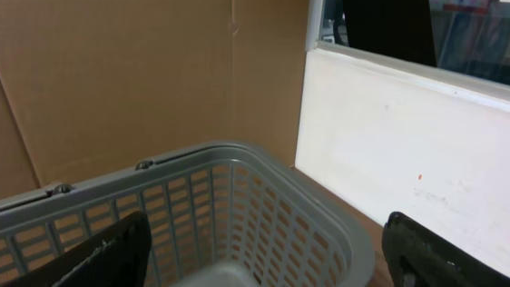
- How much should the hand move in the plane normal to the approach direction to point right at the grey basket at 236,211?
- left: 4.9 centimetres, down: 28.0 centimetres
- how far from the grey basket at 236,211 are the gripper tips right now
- 42.3 centimetres
